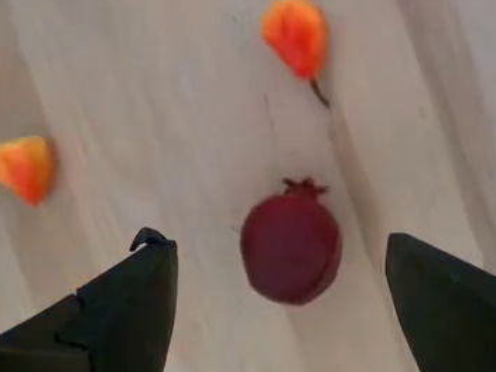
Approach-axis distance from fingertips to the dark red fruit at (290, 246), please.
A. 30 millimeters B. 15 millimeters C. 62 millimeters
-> C
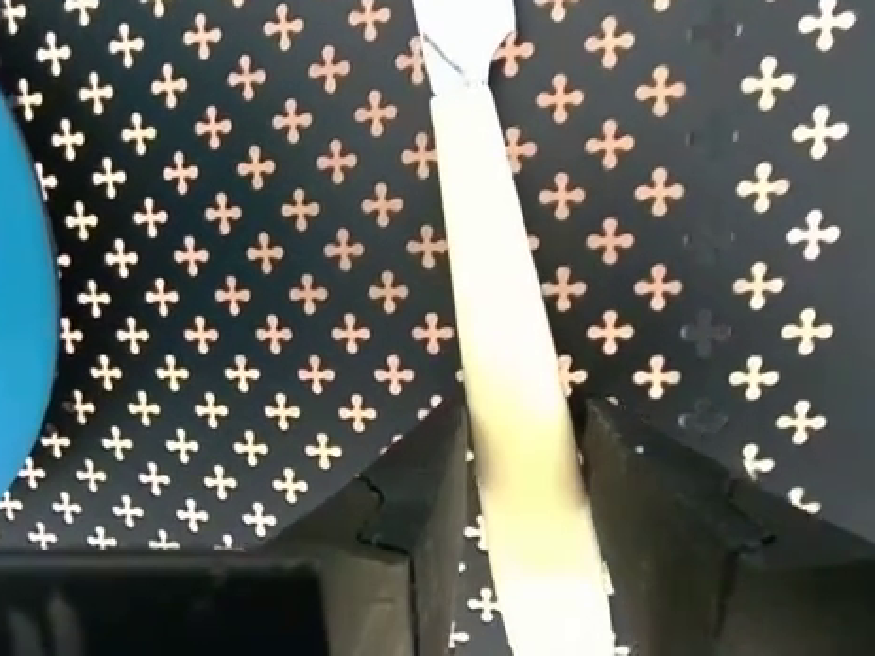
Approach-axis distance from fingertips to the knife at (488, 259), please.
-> 6 millimeters.
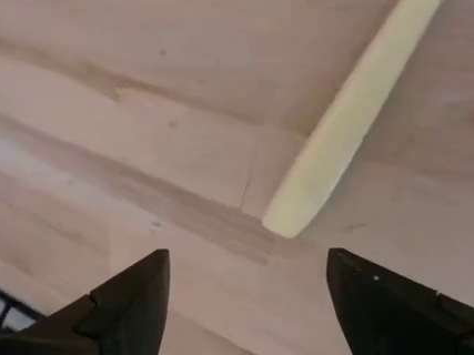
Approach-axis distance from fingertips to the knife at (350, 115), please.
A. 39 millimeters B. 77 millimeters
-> A
